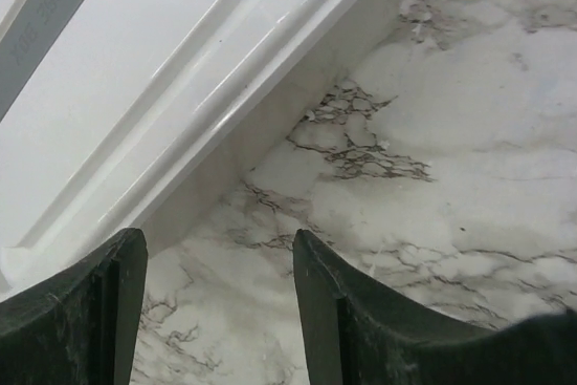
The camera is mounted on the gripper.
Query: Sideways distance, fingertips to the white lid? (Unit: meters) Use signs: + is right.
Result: -0.002
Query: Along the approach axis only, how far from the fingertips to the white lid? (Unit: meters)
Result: 0.083
